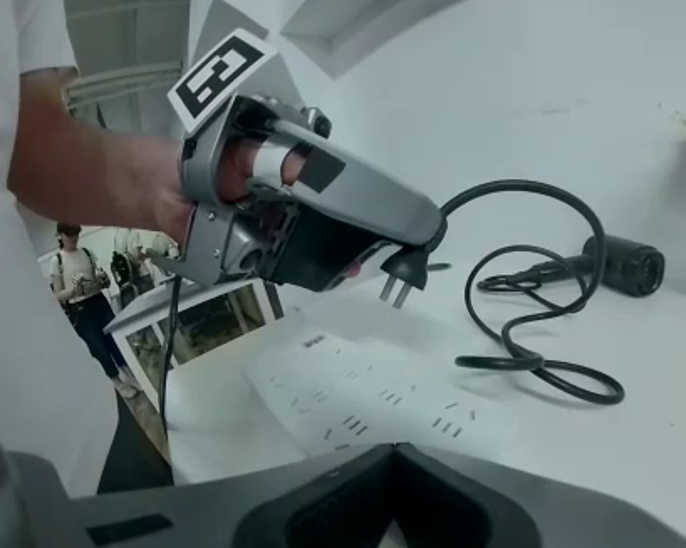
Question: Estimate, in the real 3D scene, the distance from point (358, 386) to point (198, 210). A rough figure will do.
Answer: approx. 16cm

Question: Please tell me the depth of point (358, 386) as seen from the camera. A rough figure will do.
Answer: approx. 18cm

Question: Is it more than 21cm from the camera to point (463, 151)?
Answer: yes

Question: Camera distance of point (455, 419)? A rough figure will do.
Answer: approx. 13cm

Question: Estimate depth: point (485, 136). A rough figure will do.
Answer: approx. 46cm

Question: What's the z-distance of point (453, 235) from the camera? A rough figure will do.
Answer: approx. 58cm

